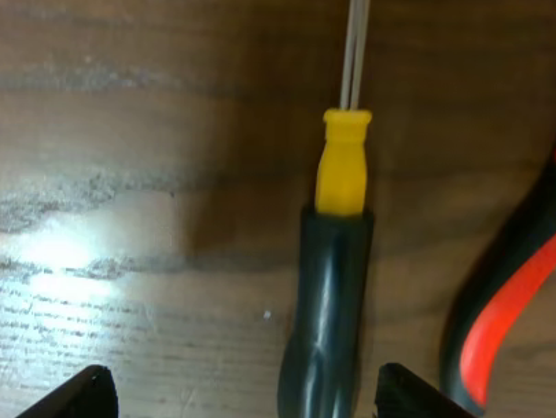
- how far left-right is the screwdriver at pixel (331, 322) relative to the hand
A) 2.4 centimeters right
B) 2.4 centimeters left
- A
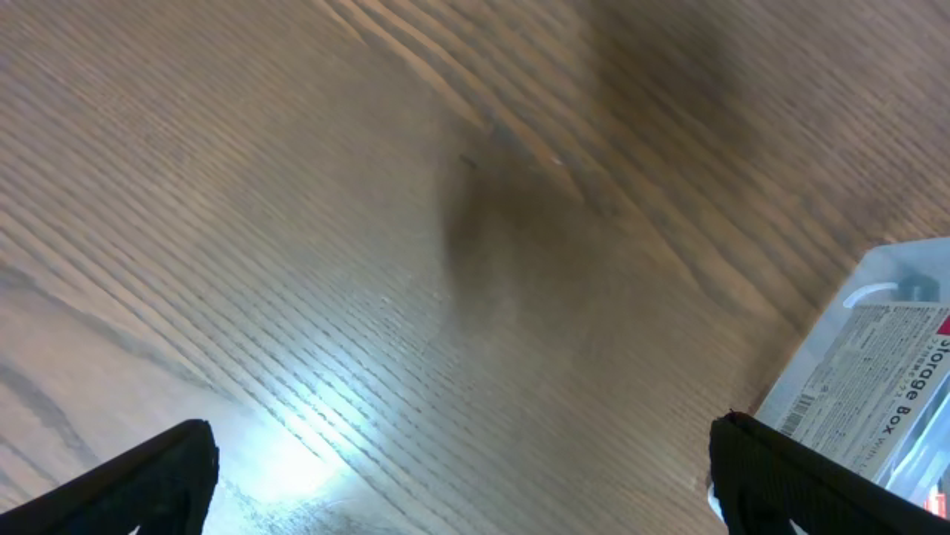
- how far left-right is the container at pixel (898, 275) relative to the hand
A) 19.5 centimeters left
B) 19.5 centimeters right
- B
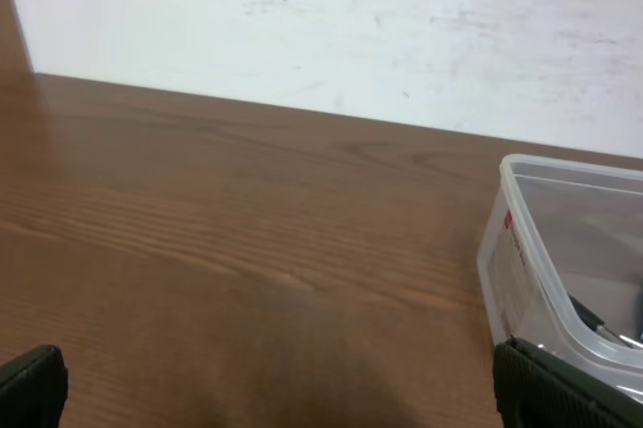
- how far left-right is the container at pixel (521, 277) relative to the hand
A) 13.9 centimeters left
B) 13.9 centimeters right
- B
